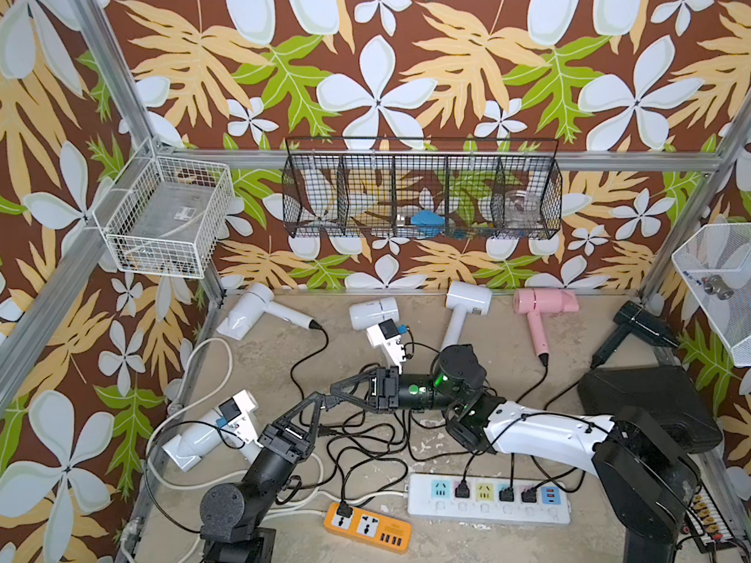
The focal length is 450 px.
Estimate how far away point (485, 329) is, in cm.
114.2
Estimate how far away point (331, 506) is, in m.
0.84
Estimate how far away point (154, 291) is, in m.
0.99
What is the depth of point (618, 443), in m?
0.53
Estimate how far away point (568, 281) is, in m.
1.26
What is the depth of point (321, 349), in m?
1.11
